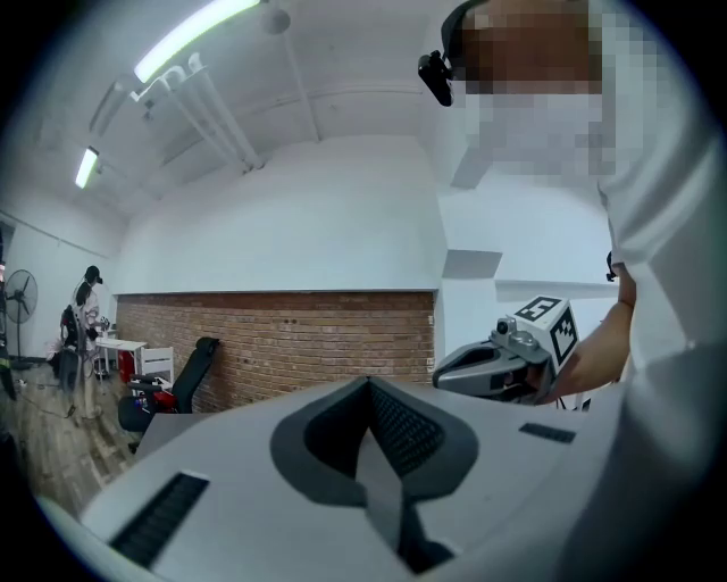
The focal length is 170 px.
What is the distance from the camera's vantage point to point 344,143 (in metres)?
1.422

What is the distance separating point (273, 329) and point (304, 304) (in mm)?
339

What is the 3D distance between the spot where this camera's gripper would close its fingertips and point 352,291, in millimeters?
1086

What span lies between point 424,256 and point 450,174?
2.059 ft

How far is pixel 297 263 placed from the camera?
120.8 centimetres

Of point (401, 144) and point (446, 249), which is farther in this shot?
point (401, 144)

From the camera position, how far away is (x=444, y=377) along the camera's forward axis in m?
0.164

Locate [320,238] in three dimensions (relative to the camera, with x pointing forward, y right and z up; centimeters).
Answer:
(123.1, -32.2, 40.8)

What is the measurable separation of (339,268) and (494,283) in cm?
111.4

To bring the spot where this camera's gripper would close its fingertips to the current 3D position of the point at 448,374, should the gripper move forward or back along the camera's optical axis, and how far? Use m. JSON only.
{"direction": "forward", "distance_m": 0.058}

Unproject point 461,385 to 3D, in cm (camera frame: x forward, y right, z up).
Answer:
(15.3, 10.3, -9.8)

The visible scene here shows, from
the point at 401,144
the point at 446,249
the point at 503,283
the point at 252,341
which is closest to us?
the point at 446,249

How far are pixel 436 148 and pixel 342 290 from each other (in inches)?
54.03

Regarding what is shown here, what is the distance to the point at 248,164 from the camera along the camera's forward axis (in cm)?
138.9

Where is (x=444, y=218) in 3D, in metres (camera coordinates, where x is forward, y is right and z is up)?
(0.979, 0.510, 0.468)

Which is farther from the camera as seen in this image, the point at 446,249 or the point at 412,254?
the point at 412,254

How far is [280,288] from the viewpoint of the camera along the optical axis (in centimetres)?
118.3

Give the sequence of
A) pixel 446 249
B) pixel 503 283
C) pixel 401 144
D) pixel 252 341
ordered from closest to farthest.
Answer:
pixel 446 249, pixel 503 283, pixel 252 341, pixel 401 144

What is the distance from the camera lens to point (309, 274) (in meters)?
1.186

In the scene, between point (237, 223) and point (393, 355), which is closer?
point (393, 355)

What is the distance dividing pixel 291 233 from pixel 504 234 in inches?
68.18

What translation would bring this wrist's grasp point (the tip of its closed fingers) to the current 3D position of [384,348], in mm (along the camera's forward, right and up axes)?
(1092, 140, -350)

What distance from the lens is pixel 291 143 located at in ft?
4.865

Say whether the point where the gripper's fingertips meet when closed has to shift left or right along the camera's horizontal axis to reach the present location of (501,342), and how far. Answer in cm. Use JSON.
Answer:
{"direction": "right", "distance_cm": 17.8}

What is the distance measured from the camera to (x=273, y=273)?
120.7 centimetres

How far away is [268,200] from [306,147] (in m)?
0.759

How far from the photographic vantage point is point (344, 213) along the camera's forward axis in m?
1.258
